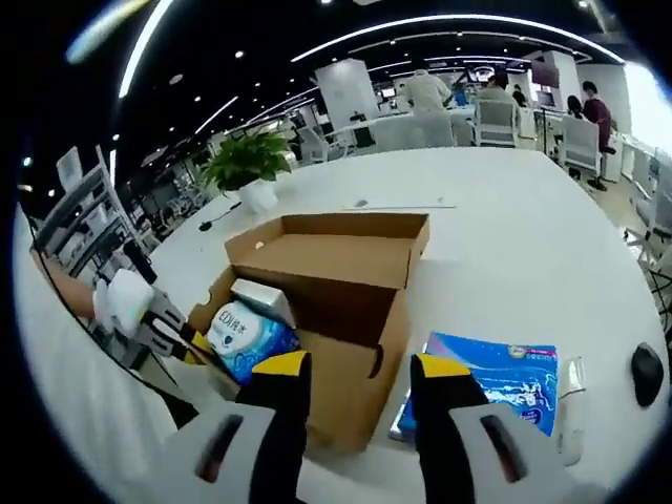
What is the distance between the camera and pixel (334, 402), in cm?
Approximately 21.2 centimeters.
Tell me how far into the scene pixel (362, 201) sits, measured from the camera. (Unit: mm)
Pixel (362, 201) sits about 613 millimeters away.
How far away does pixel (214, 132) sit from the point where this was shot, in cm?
It's about 449.3 centimeters away.
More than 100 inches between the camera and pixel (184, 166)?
yes
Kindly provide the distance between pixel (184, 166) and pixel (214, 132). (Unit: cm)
About 123.8 centimeters.
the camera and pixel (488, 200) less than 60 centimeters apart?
yes
